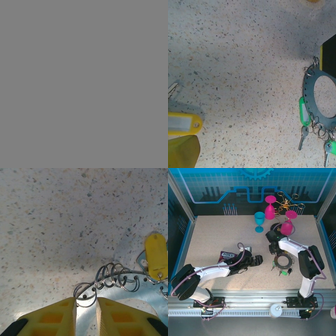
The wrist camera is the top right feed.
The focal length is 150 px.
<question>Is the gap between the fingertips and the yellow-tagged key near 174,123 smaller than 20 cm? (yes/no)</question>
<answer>Yes.</answer>
